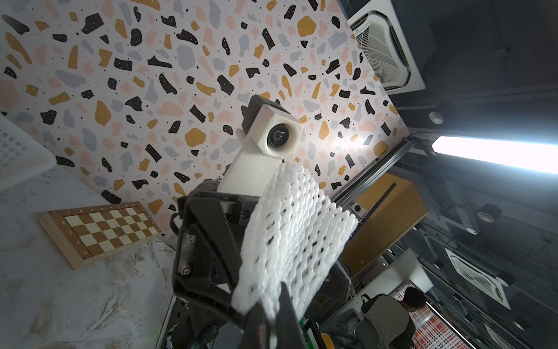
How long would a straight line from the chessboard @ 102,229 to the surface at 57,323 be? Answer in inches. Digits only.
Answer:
7.3
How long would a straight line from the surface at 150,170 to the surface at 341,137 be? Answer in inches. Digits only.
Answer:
26.6
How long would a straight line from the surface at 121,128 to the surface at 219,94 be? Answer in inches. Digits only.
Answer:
11.8
